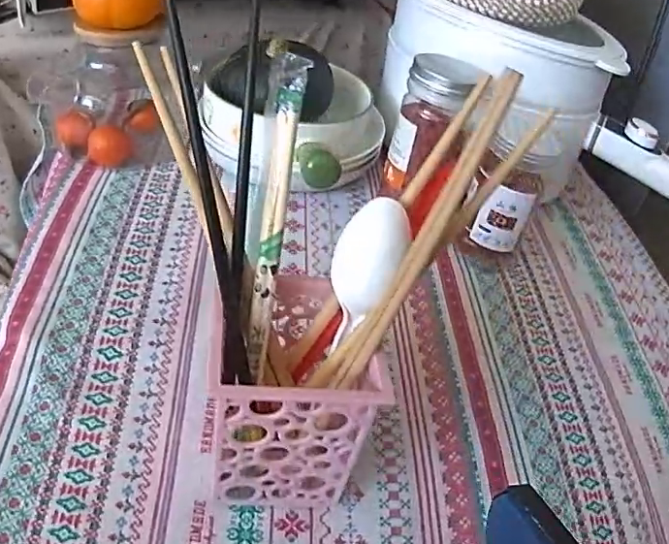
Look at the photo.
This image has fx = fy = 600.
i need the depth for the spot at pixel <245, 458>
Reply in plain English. The spot at pixel <245, 458> has a depth from the camera of 264 mm.
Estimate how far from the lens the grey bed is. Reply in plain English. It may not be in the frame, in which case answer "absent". absent
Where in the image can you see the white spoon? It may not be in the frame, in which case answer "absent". <369, 260>
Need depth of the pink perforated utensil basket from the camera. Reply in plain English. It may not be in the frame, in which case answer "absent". The pink perforated utensil basket has a depth from the camera of 258 mm.
